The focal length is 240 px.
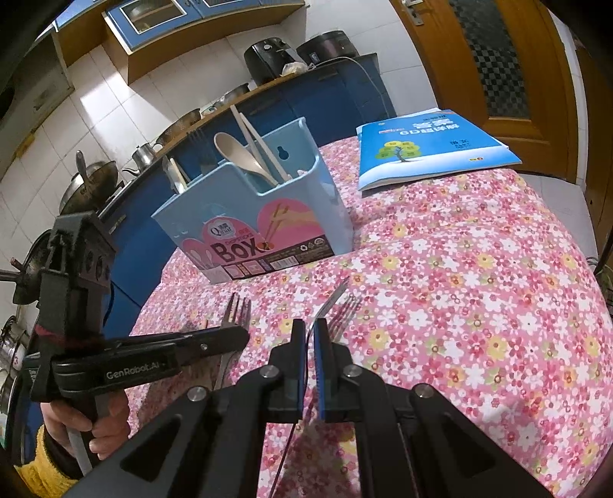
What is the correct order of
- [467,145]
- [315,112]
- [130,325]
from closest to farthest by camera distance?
[467,145] < [130,325] < [315,112]

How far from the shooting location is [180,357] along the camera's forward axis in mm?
114

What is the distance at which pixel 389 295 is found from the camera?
0.478 feet

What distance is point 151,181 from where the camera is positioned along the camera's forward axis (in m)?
0.526

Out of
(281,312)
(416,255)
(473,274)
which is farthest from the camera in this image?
(281,312)

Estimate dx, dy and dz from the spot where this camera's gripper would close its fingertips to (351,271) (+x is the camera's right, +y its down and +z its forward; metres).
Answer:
(0.032, -0.033, 0.046)

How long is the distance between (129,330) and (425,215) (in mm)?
797

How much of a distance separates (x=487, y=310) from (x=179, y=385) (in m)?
0.249

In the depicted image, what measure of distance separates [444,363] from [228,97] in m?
1.179

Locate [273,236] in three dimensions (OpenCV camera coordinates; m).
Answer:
(-0.029, -0.025, 0.198)

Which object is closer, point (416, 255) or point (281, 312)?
point (416, 255)

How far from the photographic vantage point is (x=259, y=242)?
0.664 ft

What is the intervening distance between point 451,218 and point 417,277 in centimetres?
7.4

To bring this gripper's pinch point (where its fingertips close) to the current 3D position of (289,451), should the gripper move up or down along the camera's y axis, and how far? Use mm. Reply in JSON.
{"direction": "down", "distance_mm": 69}

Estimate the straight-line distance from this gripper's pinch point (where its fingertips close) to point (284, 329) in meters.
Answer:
0.044

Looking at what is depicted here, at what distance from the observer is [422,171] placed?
20.7 centimetres

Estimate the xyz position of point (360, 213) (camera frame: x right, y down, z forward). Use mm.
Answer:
(55, -55, 234)

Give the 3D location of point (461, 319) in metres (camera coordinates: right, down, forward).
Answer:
(0.086, 0.030, 0.108)

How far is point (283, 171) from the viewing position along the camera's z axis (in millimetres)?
200

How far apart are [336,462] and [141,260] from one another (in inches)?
27.35

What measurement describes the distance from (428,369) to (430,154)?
238mm

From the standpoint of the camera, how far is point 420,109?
1041mm

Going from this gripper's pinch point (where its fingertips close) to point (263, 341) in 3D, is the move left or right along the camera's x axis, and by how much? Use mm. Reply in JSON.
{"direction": "left", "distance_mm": 34}

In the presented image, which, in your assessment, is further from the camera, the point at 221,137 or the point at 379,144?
the point at 379,144

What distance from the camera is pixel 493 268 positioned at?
0.115 meters

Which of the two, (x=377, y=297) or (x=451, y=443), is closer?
(x=451, y=443)

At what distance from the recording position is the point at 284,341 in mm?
161
